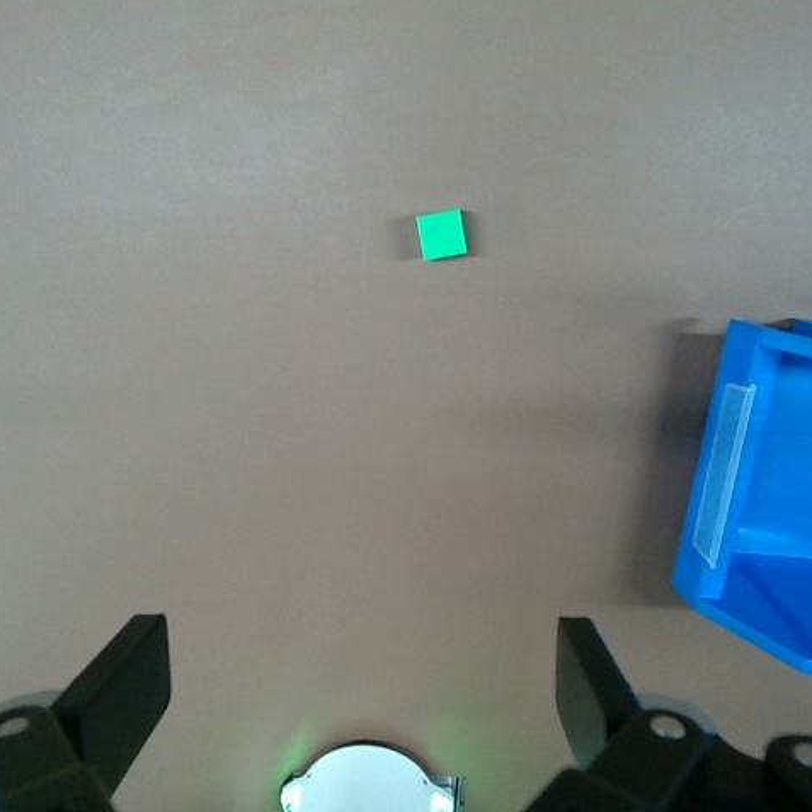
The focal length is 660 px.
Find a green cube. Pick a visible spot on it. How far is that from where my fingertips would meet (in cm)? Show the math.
Where the fingertips would meet: at (363, 660), depth: about 16.4 cm
Green cube: at (440, 228), depth: about 51.1 cm
Forward = object depth - fingertip depth = 51.1 - 16.4 = 34.7 cm
Right of the fingertips: about 3.8 cm
Down from the fingertips: about -20.3 cm
Total distance = sqrt(forward^2 + right^2 + down^2) = sqrt(34.7^2 + 3.8^2 + (-20.3)^2) = 40.4 cm
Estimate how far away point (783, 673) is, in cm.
62.1
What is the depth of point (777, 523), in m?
0.566
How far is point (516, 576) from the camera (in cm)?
60.8
